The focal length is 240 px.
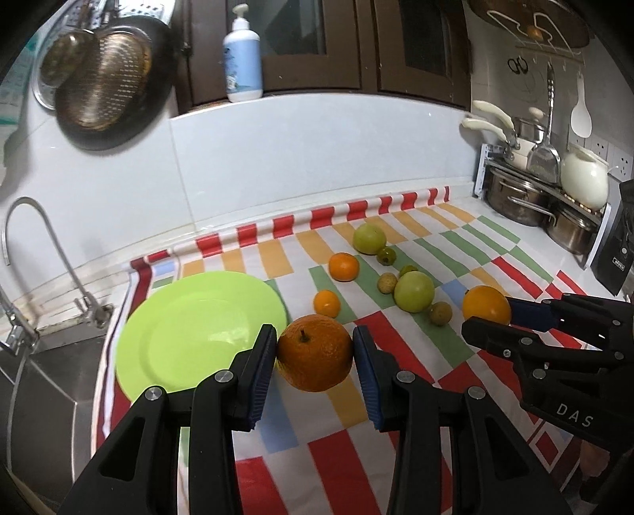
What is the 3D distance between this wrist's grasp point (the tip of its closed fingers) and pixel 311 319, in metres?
0.016

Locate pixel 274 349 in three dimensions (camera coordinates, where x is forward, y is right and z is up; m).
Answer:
(0.111, -0.019, -0.038)

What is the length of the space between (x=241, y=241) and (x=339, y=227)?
0.597 feet

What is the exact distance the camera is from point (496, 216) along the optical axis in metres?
0.494

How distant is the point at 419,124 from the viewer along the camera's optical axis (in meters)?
0.425

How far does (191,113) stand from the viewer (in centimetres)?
28.1

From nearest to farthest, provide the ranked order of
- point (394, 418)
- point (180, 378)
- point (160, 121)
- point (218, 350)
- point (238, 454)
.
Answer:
1. point (394, 418)
2. point (238, 454)
3. point (180, 378)
4. point (218, 350)
5. point (160, 121)

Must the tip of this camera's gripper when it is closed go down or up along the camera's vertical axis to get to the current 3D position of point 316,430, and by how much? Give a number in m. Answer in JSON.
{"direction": "down", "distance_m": 0.104}

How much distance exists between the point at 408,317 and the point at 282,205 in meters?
0.291

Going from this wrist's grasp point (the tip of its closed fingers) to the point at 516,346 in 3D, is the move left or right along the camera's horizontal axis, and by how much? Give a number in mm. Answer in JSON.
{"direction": "right", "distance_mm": 106}

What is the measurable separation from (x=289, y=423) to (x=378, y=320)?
0.152 m

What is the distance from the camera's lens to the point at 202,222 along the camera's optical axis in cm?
39.0

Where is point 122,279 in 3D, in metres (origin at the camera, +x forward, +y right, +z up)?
(0.358, -0.366, -0.020)

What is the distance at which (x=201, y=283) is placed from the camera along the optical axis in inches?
12.69

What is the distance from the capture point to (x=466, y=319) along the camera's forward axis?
137 millimetres

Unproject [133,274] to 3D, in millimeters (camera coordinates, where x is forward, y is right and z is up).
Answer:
(364, -338, -10)

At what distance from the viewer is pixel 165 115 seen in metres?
0.264

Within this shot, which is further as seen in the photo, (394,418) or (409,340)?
(409,340)

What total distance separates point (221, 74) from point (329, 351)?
0.463 m

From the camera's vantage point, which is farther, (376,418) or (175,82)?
(175,82)

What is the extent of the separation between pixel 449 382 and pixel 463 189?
564 millimetres

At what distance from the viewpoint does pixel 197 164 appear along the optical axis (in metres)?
0.333

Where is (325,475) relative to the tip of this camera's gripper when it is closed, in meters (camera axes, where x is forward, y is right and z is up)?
(0.012, 0.009, -0.130)

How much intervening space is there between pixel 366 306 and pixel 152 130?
0.407 m

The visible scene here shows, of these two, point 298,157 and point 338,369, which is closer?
point 338,369

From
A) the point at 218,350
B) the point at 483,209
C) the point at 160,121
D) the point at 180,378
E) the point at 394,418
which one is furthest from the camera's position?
the point at 483,209

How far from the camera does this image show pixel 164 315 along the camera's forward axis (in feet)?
0.923
